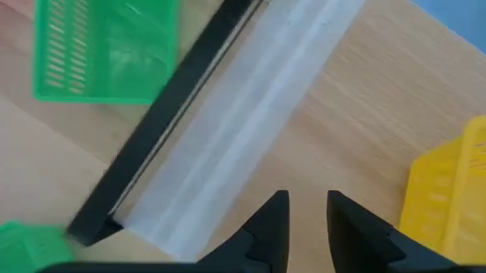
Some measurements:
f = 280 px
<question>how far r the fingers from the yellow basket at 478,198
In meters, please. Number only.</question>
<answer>0.118</answer>
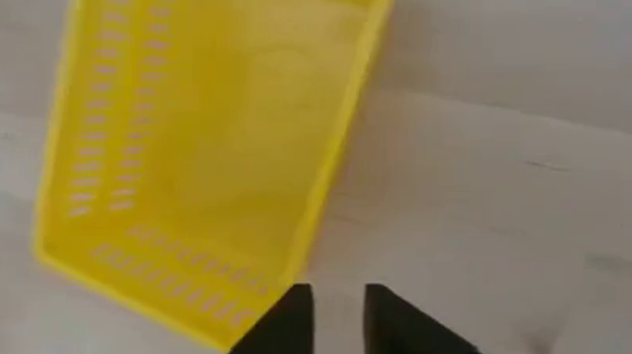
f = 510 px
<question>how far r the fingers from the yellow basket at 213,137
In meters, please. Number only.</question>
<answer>0.150</answer>
